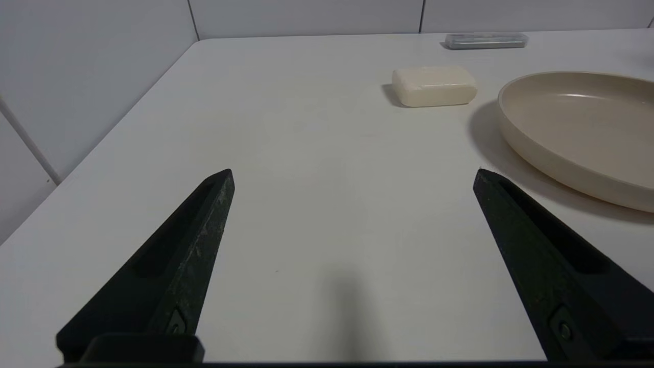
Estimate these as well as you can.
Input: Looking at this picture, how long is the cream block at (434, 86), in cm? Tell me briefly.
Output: The longest visible dimension of the cream block at (434, 86) is 9.5 cm.
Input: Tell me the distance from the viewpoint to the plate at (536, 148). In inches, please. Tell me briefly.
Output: From the viewpoint of this photo, the plate at (536, 148) is 11.0 in away.
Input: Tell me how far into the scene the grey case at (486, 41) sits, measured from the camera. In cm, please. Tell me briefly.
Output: In this image, the depth of the grey case at (486, 41) is roughly 54.5 cm.
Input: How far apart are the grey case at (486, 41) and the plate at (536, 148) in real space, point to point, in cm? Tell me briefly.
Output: Between the grey case at (486, 41) and the plate at (536, 148), the distance is 34.6 cm.
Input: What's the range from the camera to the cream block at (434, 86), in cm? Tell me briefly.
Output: The depth of the cream block at (434, 86) is 38.7 cm.
